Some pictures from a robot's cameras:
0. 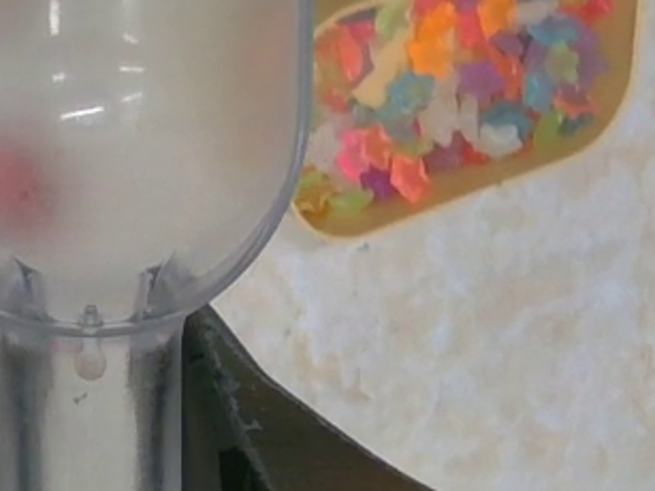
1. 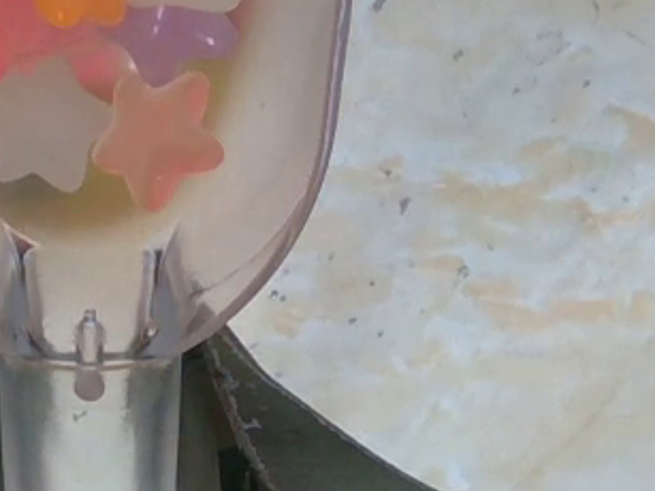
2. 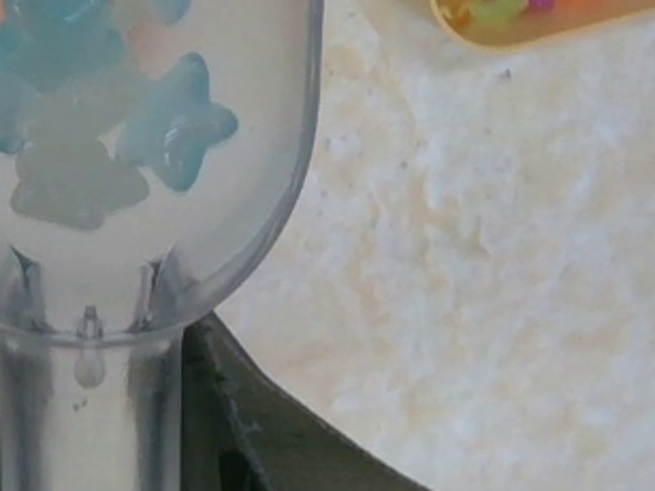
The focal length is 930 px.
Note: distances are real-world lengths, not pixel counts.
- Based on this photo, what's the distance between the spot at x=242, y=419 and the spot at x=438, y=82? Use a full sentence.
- Measured point to point, the spot at x=242, y=419 and the spot at x=438, y=82 are 12.5 inches apart.
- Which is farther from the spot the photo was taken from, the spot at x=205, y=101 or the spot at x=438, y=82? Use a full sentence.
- Between the spot at x=205, y=101 and the spot at x=438, y=82, the greater distance from the camera belongs to the spot at x=438, y=82.
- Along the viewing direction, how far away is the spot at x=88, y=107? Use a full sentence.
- The distance between the lens and the spot at x=88, y=107 is 4.3 inches.
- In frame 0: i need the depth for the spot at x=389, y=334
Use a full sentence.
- The estimated depth of the spot at x=389, y=334 from the camera is 19.9 inches.
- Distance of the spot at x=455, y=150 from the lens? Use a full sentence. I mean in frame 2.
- The depth at the spot at x=455, y=150 is 16.6 inches.
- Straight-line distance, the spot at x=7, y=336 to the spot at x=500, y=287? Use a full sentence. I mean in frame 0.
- Between the spot at x=7, y=336 and the spot at x=500, y=287, the distance is 17.5 inches.
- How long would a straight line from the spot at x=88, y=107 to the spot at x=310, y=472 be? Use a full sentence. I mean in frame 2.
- The real-world distance between the spot at x=88, y=107 and the spot at x=310, y=472 is approximately 2.1 inches.
